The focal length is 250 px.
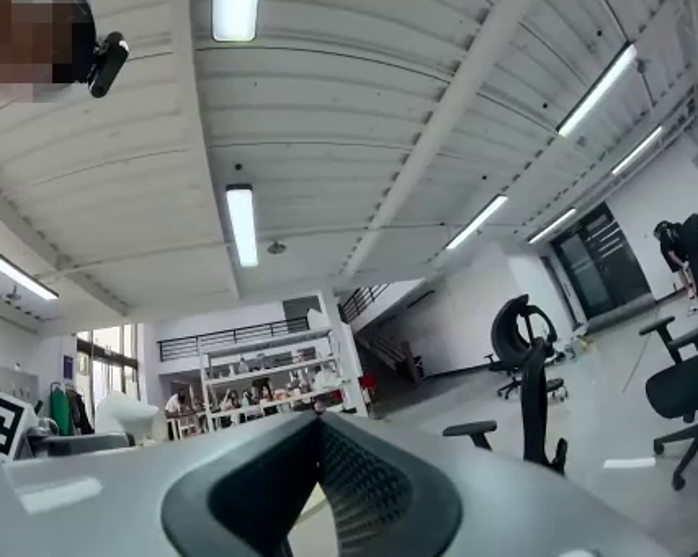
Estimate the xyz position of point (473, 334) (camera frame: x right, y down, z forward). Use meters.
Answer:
(2.684, 1.168, 5.020)

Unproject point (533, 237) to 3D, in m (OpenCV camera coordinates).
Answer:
(3.998, -0.899, 4.746)

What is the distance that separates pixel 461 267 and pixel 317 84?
481.1 centimetres

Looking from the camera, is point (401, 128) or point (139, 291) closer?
point (401, 128)

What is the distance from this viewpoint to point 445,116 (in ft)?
5.815

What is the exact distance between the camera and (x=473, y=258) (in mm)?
5045

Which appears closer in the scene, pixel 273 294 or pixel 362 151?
pixel 362 151

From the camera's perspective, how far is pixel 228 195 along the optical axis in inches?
62.24

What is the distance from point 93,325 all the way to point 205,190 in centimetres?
323.9

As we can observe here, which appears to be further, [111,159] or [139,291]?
[139,291]

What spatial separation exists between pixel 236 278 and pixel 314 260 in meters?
1.187

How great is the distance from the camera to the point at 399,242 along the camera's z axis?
152.18 inches

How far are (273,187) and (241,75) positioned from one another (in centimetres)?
104.7

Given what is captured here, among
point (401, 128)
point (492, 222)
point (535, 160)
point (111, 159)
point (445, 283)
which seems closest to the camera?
point (111, 159)

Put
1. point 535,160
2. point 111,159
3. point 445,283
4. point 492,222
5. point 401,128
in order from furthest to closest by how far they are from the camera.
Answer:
point 445,283
point 492,222
point 535,160
point 401,128
point 111,159

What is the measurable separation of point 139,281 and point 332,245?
268.8cm

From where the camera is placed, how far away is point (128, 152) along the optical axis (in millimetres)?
1236

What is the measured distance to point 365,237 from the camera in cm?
337.2

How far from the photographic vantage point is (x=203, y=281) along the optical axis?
3161 millimetres

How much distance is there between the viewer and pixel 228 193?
157.4 cm

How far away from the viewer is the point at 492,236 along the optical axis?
459.7cm

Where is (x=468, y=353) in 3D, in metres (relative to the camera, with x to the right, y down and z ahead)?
(2.640, 1.620, 5.088)

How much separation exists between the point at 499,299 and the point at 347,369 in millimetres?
3364
